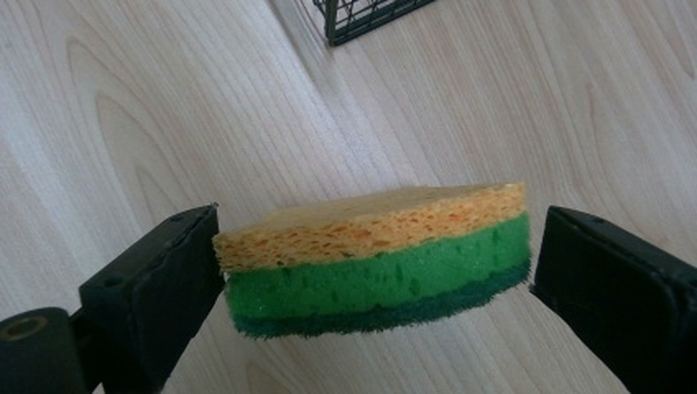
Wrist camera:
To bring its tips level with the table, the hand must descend 66 millimetres.
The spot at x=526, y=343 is 0 millimetres above the table.
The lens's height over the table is 177 millimetres.
